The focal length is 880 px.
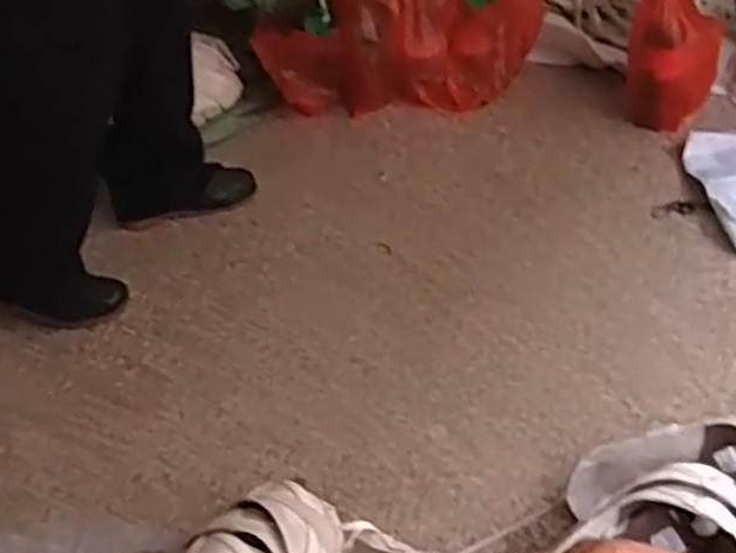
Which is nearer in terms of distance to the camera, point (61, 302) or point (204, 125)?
point (61, 302)

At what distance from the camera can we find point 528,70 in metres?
1.785

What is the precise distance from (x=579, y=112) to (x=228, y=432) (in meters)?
0.952

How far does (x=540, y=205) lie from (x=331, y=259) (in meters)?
0.353

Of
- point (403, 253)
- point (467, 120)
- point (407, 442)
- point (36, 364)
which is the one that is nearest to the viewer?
point (407, 442)

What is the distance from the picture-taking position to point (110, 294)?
1311mm

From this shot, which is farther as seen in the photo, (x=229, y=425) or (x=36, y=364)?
(x=36, y=364)

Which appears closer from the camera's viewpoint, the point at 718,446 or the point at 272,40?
the point at 718,446

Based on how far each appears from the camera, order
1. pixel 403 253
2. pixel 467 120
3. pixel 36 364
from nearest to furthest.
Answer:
pixel 36 364, pixel 403 253, pixel 467 120

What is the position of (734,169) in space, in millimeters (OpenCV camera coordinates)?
(601, -176, 1417)

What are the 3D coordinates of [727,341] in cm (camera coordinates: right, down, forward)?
(47.4, 8.6, 114.6)

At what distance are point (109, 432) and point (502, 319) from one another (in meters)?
0.538

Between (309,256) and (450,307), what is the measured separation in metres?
0.253

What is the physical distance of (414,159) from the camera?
5.161 ft

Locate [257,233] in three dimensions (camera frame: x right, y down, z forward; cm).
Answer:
(-17.8, -7.0, 142.1)

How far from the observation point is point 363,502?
1005 mm

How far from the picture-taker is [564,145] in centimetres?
155.0

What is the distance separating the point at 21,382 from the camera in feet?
3.958

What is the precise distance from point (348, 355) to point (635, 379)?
376 millimetres

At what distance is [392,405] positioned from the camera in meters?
1.113

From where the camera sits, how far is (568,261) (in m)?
1.305

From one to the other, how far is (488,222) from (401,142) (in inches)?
11.95

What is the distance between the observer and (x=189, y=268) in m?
1.360
